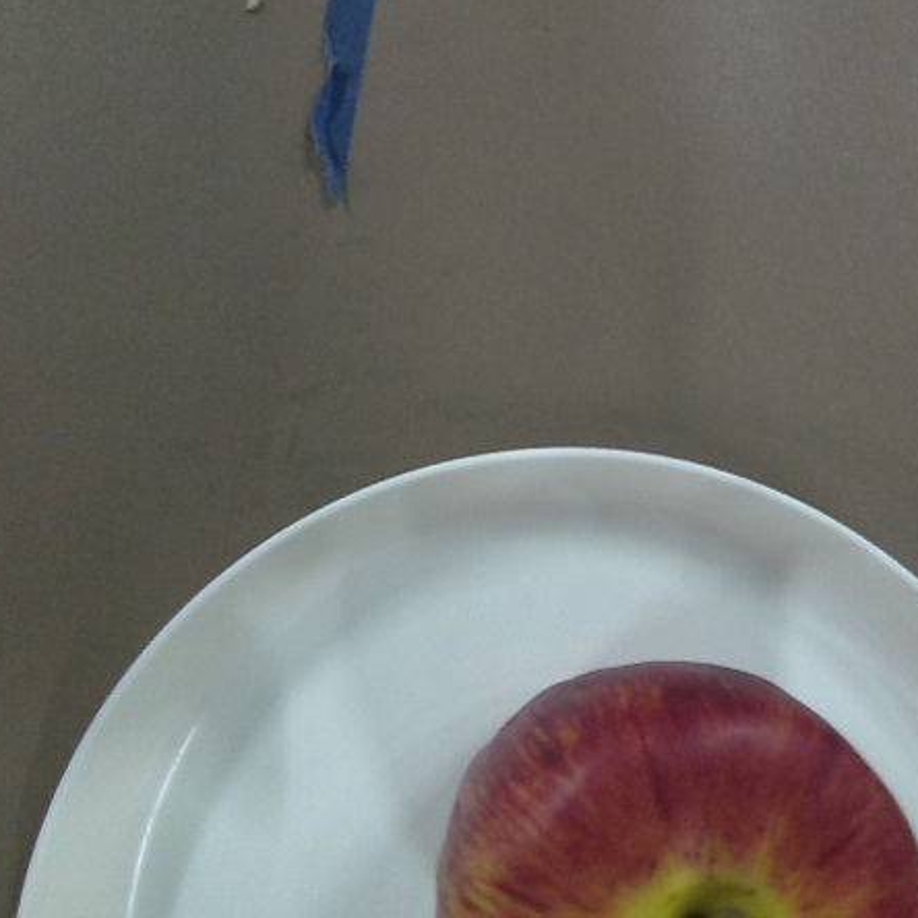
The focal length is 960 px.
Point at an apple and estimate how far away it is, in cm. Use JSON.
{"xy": [685, 805], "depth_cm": 12.6}
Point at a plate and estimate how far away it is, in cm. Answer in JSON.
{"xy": [321, 691], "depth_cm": 17.6}
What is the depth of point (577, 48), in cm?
20.0
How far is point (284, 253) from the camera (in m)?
0.19
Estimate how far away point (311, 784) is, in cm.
17.5
